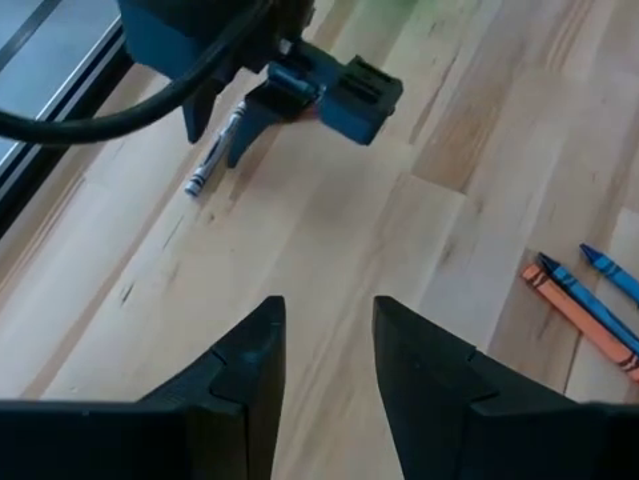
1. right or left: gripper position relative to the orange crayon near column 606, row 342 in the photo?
Left
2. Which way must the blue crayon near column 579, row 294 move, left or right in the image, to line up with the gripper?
Left
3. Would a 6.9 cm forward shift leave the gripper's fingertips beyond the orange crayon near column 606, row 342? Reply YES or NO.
NO
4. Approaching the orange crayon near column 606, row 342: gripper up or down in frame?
Down
